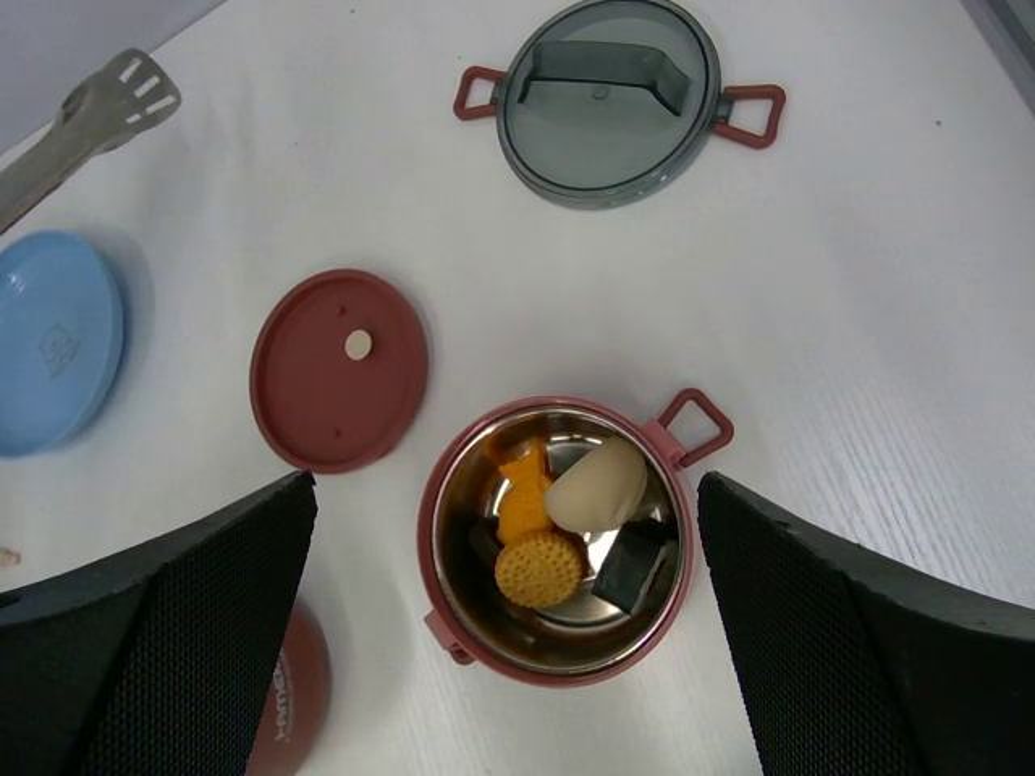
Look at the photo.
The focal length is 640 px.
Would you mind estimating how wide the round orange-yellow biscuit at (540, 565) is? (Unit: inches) 1.9 inches
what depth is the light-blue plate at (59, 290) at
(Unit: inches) 21.9 inches
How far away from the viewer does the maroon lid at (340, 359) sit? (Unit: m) 0.450 metres
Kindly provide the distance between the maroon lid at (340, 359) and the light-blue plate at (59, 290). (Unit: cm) 30.9 centimetres
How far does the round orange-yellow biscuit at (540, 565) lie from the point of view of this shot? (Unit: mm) 352 millimetres
